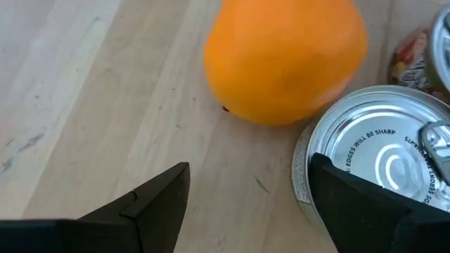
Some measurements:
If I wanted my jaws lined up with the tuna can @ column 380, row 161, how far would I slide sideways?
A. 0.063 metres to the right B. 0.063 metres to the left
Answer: A.
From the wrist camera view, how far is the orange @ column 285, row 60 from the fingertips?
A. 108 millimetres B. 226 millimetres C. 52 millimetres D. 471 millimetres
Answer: C.
